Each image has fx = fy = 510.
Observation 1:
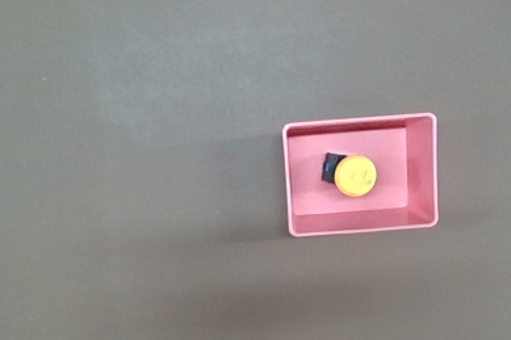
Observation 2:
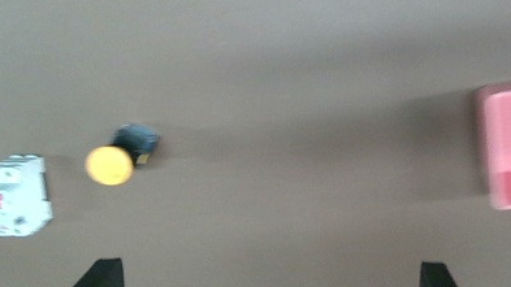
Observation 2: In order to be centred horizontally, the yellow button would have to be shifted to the right.
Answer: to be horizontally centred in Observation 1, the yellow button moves left.
